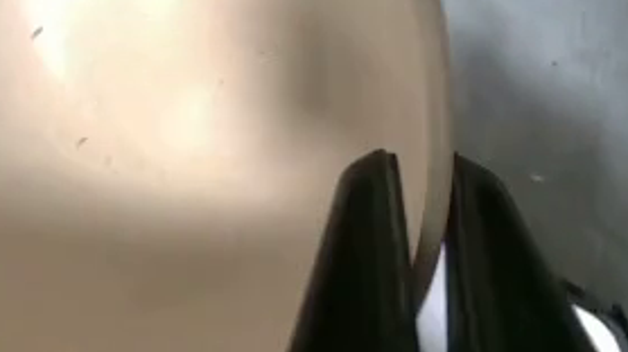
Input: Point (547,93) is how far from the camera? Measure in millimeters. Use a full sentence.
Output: From the lens, point (547,93) is about 651 mm away.
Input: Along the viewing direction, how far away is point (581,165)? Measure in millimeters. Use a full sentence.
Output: The distance between the lens and point (581,165) is 646 mm.
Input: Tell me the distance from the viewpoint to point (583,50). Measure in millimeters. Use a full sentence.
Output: Judging by eye, point (583,50) is 635 mm from the camera.
